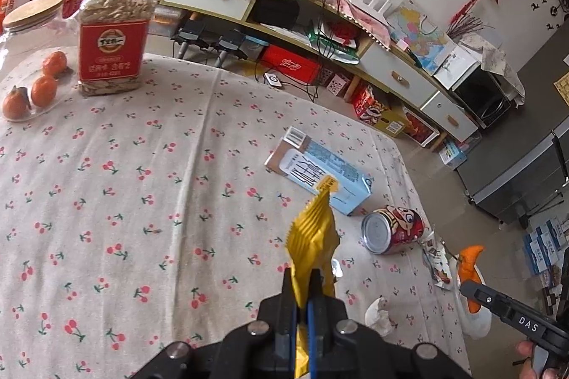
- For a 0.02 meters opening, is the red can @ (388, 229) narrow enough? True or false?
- False.
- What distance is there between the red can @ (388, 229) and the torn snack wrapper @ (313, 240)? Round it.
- ~0.20 meters
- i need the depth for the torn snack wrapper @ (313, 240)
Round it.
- 0.11 meters or so.
